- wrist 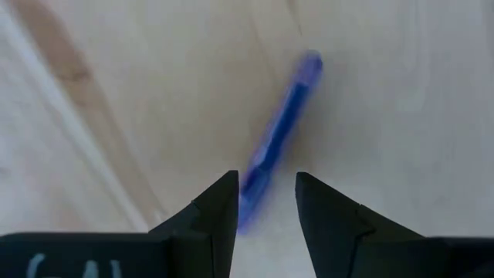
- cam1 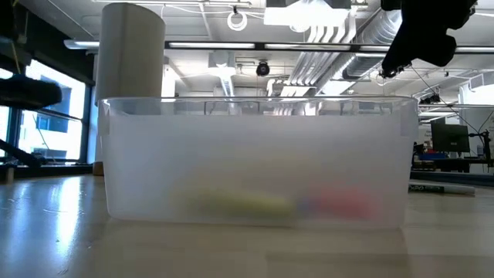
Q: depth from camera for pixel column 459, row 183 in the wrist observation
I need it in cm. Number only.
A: 12.7
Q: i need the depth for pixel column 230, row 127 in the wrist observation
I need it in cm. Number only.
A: 12.0
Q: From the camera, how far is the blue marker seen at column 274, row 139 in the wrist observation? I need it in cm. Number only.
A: 11.6
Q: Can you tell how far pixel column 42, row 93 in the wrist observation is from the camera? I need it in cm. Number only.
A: 11.7
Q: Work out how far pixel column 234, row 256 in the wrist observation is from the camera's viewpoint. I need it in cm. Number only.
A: 13.8
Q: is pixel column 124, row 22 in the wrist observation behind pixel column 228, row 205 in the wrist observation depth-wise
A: Yes.
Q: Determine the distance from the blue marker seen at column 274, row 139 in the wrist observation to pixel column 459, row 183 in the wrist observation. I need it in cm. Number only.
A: 9.9
